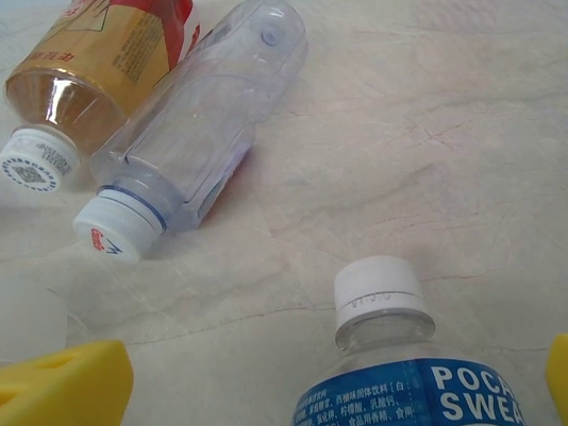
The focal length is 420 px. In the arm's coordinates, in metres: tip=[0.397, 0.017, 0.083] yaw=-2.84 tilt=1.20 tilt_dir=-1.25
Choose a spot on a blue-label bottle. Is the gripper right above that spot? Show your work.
Blue-label bottle: pixel (420, 396)
Spot straight below the gripper: (340, 383)
Gap right in the image ≈ 0.019 m
Gap up in the image ≈ -0.005 m
Image right, in the arm's axes = (cos(yaw), sin(yaw)) = (cos(-2.84), sin(-2.84)) = (-0.955, -0.297)
Image up, in the arm's axes = (-sin(yaw), cos(yaw)) = (0.297, -0.955)
Move = gap right * image right + gap up * image up = 0.019 * (-0.955, -0.297) + (-0.005) * (0.297, -0.955) = (-0.020, -0.001) m
Goal = tip + move = (0.397, 0.017) + (-0.020, -0.001) = (0.377, 0.016) m
Distance to move = sqrt((-0.020)^2 + (-0.001)^2) = 0.02002 m
Lined up (within 0.02 m)? 0.02002 >= 0.02, so no
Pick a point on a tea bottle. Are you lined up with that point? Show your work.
Tea bottle: pixel (101, 51)
Spot straight below the gripper: (340, 383)
Gap right in the image ≈ -0.126 m
Gap up in the image ≈ 0.176 m
Image right, in the arm's axes = (cos(yaw), sin(yaw)) = (cos(-2.84), sin(-2.84)) = (-0.955, -0.297)
Image up, in the arm's axes = (-sin(yaw), cos(yaw)) = (0.297, -0.955)
Move = gap right * image right + gap up * image up = -0.126 * (-0.955, -0.297) + 0.176 * (0.297, -0.955) = (0.173, -0.131) m
Goal = tip + move = (0.397, 0.017) + (0.173, -0.131) = (0.570, -0.114) m
Distance to move = sqrt(0.173^2 + (-0.131)^2) = 0.217 m
Lined up (within 0.02 m)? 0.217 >= 0.02, so no
